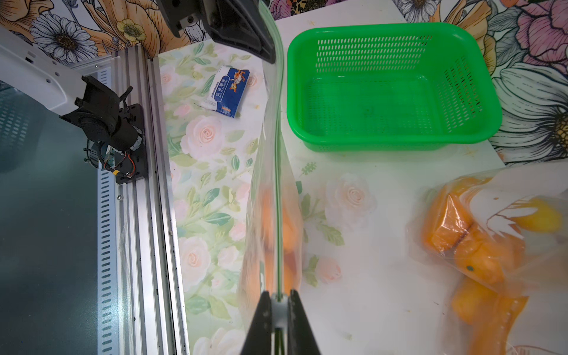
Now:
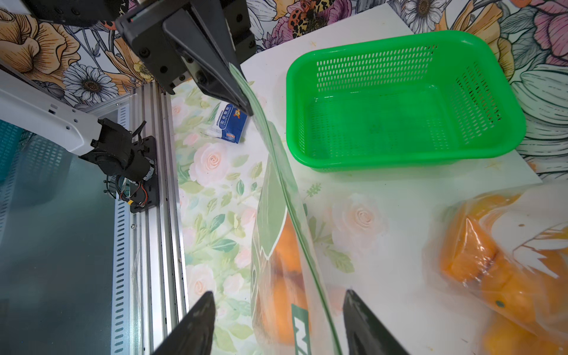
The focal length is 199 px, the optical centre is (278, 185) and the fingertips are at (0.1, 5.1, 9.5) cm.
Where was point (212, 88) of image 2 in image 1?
[227, 33]
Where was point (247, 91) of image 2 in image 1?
[274, 34]
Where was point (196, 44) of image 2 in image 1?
out of view
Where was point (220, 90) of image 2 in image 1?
[237, 35]
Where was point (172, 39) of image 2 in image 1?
out of view
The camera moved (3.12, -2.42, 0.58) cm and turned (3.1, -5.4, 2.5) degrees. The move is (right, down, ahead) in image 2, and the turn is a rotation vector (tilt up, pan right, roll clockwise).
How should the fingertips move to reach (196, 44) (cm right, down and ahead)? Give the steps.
Match in image 1: out of view, so can't triangulate
Depth by eye ≈ 14.8 cm
Right of the camera ≈ -6.1 cm
Down from the camera ≈ -9.8 cm
Offset = (right, down, depth) - fingertips = (-6.1, -9.8, 14.8) - (0.1, 5.1, 9.5) = (-6.2, -14.9, 5.3) cm
Between the fingers? no
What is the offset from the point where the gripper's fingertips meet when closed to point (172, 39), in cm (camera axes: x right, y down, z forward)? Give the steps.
Match in image 1: out of view, so can't triangulate
Depth by eye ≈ 14.7 cm
Right of the camera ≈ -7.9 cm
Down from the camera ≈ -10.1 cm
Offset = (right, down, depth) - fingertips = (-7.9, -10.1, 14.7) - (0.1, 5.1, 9.5) = (-8.0, -15.2, 5.2) cm
Between the fingers? no
